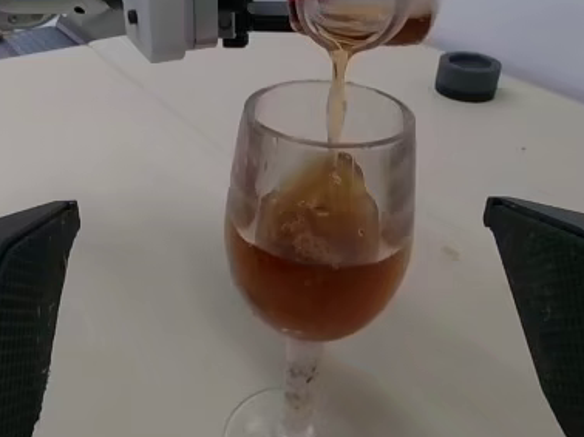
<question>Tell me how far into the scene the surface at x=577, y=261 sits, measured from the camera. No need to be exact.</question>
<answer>The surface at x=577, y=261 sits about 3 inches away.</answer>
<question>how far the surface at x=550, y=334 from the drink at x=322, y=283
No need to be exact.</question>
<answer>Close to 5 inches.</answer>
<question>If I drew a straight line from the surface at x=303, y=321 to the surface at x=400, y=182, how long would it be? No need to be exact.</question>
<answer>Close to 2 inches.</answer>
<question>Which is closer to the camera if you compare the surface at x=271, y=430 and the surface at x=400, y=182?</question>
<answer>That's the surface at x=400, y=182.</answer>
